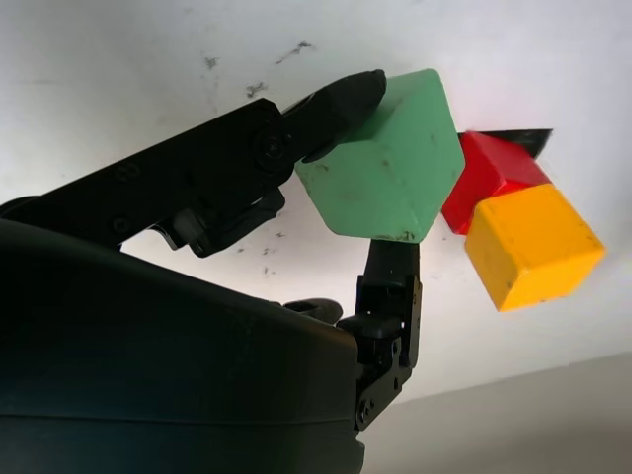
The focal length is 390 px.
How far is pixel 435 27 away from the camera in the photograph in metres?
0.186

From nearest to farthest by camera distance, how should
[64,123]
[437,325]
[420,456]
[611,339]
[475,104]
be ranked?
[64,123] < [475,104] < [437,325] < [611,339] < [420,456]

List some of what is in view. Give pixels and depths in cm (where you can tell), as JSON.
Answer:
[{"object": "green block", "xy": [390, 164]}, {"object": "red block", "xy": [491, 177], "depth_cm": 21.8}]

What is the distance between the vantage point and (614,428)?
1.021 m

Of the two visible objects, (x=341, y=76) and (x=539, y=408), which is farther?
(x=539, y=408)

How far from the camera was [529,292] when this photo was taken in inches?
8.30

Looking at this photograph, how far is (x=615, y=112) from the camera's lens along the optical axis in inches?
10.20

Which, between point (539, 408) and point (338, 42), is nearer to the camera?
point (338, 42)

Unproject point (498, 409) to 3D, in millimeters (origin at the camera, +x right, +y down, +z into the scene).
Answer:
(417, 411, 924)

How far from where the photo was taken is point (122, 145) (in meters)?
0.195

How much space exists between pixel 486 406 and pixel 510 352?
31.0cm

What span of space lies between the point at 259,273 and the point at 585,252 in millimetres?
216

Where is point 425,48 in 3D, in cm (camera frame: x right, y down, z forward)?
(5.0, -9.5, 19.3)

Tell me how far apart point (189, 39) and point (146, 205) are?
0.123m

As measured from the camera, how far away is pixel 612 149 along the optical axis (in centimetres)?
29.0

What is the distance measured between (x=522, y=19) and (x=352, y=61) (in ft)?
0.293

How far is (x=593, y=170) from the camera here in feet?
1.002

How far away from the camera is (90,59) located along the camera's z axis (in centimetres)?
16.2
